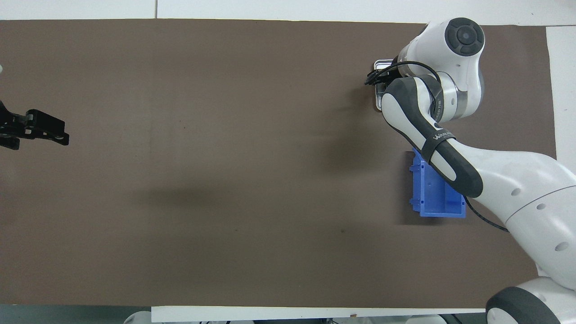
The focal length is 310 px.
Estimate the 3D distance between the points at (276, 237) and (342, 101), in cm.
41.9
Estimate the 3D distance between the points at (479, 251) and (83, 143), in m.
1.123
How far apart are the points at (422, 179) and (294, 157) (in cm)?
33.6
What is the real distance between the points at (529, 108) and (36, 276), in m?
1.425
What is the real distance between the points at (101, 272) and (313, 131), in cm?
68.3
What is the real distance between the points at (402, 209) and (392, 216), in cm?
3.5
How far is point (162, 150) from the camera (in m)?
0.850
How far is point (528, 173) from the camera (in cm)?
41.6
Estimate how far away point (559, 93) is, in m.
0.876
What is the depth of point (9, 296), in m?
0.810
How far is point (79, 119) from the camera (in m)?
0.852
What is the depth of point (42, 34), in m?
0.886
